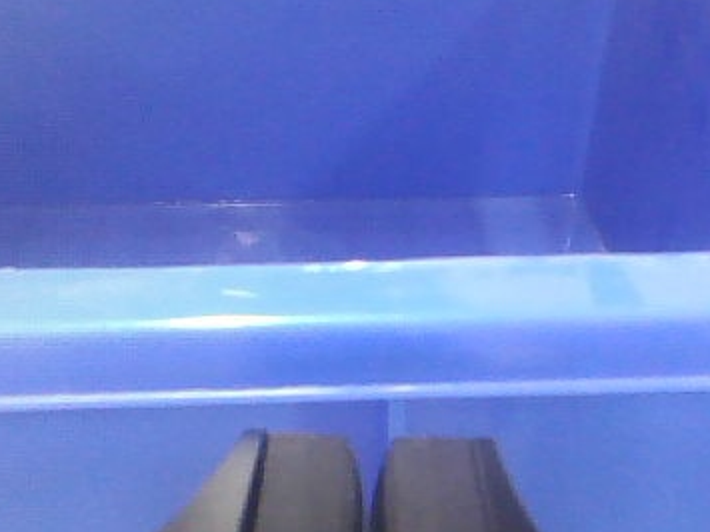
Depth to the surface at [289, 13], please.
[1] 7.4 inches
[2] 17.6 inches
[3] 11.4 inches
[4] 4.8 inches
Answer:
2
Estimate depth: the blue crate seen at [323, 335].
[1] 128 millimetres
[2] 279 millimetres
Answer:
1
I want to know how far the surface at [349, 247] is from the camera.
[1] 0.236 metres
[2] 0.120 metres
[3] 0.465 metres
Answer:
3
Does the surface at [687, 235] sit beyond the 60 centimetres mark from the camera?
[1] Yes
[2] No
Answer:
2
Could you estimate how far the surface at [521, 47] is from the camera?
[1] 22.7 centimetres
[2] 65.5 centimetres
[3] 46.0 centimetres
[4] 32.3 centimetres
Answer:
3
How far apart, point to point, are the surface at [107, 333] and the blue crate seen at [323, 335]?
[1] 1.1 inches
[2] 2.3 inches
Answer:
1
